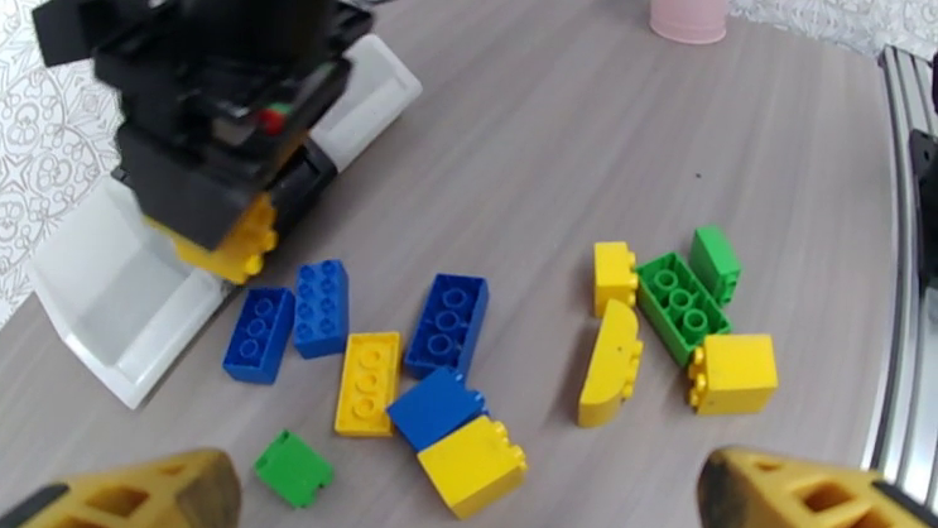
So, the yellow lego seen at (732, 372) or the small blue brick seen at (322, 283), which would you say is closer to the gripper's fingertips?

The yellow lego.

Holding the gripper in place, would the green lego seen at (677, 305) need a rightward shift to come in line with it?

No.

